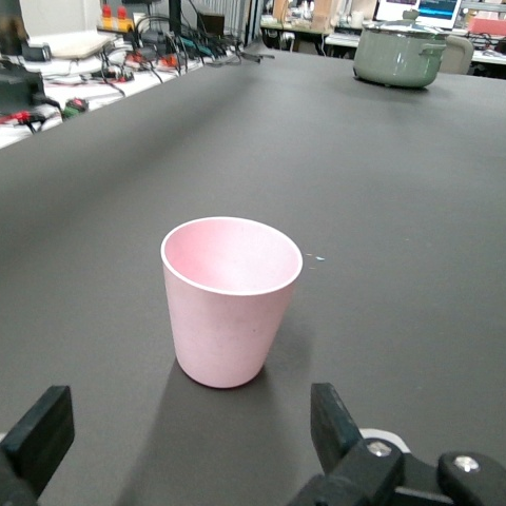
Of the pot near x=397, y=52 and the cup near x=231, y=268, the one with the larger depth is the pot.
The cup near x=231, y=268 has a width of 6.4 centimeters.
The longest side of the cup near x=231, y=268 is approximately 10.1 centimeters.
